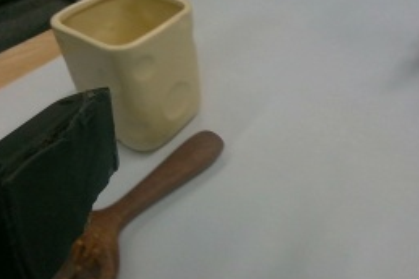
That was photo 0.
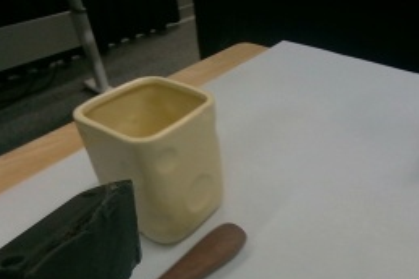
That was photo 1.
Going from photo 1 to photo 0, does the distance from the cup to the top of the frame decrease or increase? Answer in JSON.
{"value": "decrease"}
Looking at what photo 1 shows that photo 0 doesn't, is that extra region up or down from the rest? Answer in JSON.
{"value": "up"}
